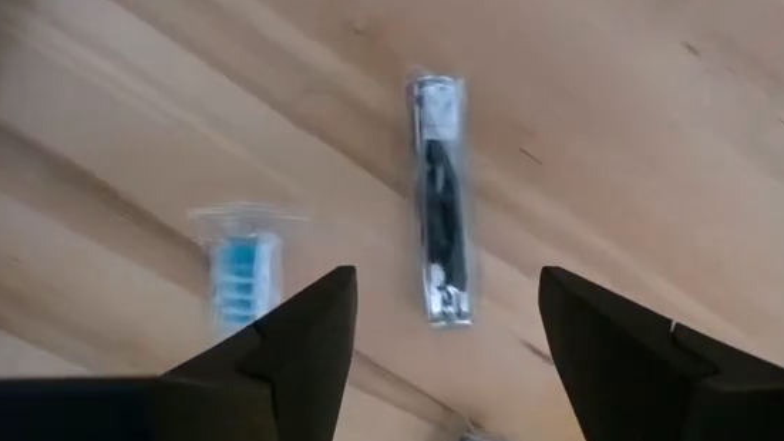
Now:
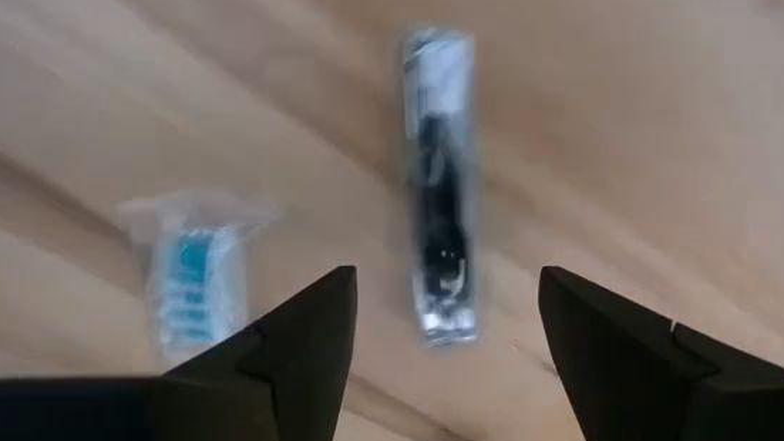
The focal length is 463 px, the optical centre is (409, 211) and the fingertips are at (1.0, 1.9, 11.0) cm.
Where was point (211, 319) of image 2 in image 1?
[257, 305]
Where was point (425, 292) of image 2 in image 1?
[429, 281]
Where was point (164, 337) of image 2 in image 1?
[218, 321]
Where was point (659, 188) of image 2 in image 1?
[622, 199]
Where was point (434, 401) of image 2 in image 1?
[435, 379]
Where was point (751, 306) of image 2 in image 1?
[706, 297]
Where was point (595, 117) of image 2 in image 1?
[566, 141]
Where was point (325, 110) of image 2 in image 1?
[350, 136]
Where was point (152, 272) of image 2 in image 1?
[211, 266]
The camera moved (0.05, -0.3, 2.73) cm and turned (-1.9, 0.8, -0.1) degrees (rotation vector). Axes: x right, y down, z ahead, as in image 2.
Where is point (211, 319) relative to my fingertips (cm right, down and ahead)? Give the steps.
Match in image 1: (257, 305)
Lens distortion: small
Corrected for the turn = (257, 305) rotated by (1.9, -0.8, 0.1) degrees = (251, 289)
Shift in x = 251 - 211 = 40 px
Pixels from centre = 251 - 409 = -158 px
Depth = (focal length · move right - pixels from centre · move ahead) / shift = (463 · 0.05 - (-158) · 2.73) / 40 = (23.15 - (-431.34)) / 40 = 454.49 / 40 = 11.4 cm
Right of the camera = (x - centre x) · depth / focal length = (211 - 409) · 11.4 / 463 = -4.9 cm
Down from the camera = (y - centre y) · depth / focal length = (319 - 211) · 11.4 / 463 = 2.7 cm
From the fingertips = (right, down, depth) - fingertips = (-4.9, 2.7, 11.4) - (1.0, 1.9, 11.0) = (-5.9, 0.8, 0.4) cm
Is that point where the fingertips would close? no
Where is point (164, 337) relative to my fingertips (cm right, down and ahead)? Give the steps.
Match in image 1: (218, 321)
Lens distortion: small
Corrected for the turn = (218, 321) rotated by (1.9, -0.8, 0.1) degrees = (212, 305)
Shift in x = 212 - 164 = 48 px
Pixels from centre = 212 - 409 = -197 px
Depth = (focal length · move right - pixels from centre · move ahead) / shift = (463 · 0.05 - (-197) · 2.73) / 48 = (23.15 - (-537.81)) / 48 = 560.96 / 48 = 11.7 cm
Right of the camera = (x - centre x) · depth / focal length = (164 - 409) · 11.7 / 463 = -6.2 cm
Down from the camera = (y - centre y) · depth / focal length = (337 - 211) · 11.7 / 463 = 3.2 cm
From the fingertips = (right, down, depth) - fingertips = (-6.2, 3.2, 11.7) - (1.0, 1.9, 11.0) = (-7.2, 1.3, 0.7) cm
Is that point where the fingertips would close? no
